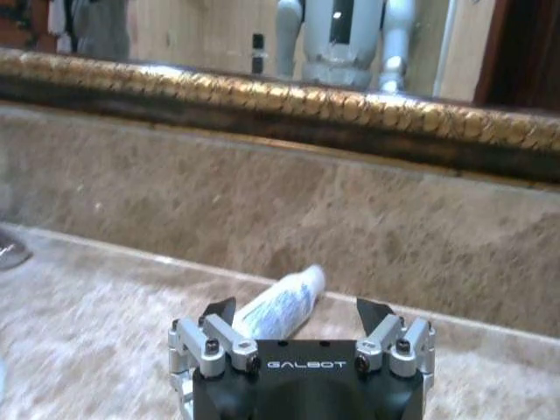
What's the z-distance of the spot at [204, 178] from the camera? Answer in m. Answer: 0.338 meters
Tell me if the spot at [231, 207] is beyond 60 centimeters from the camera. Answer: no
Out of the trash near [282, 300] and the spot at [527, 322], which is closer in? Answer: the trash near [282, 300]
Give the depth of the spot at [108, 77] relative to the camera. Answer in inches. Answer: 12.4 inches
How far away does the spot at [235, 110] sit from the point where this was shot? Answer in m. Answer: 0.309 meters
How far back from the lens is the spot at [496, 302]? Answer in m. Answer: 0.318 meters
